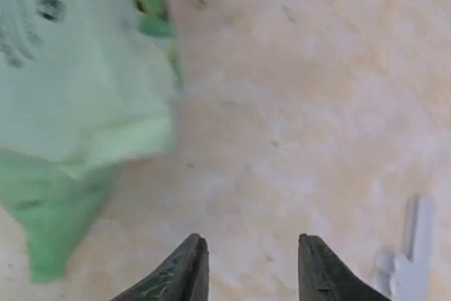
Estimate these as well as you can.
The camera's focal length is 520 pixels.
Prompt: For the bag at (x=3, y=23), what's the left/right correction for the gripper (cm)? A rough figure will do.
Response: left by 9 cm

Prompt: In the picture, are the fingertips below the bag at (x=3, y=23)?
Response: yes

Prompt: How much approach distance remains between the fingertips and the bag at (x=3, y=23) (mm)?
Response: 73 mm

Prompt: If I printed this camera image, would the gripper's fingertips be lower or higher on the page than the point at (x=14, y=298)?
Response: higher

